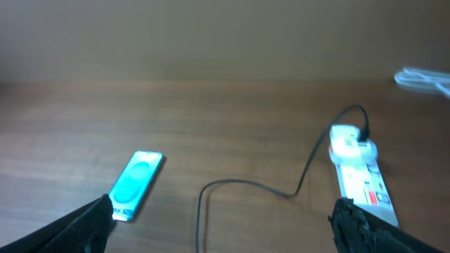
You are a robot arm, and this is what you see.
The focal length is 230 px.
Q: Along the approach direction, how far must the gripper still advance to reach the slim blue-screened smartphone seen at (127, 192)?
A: 255mm
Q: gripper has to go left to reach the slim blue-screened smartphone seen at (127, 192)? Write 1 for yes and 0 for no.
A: 1
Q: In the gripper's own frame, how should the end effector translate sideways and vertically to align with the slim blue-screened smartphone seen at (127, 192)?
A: left 176mm, then down 213mm
